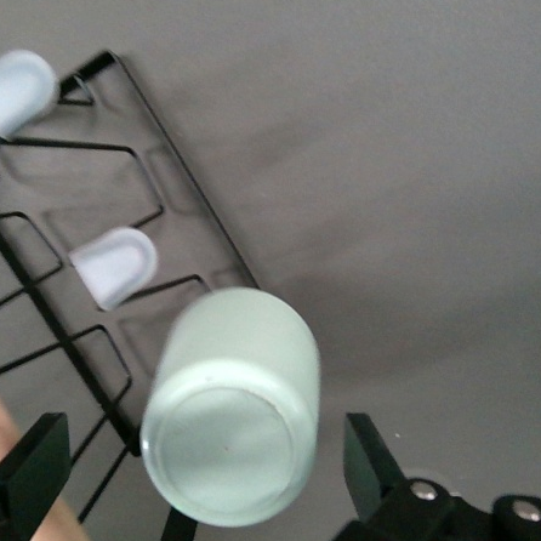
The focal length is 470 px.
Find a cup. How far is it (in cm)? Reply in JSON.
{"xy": [231, 409], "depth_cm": 14.7}
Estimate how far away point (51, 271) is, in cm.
30.8
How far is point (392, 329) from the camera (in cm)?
30.0
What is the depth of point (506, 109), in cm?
27.2
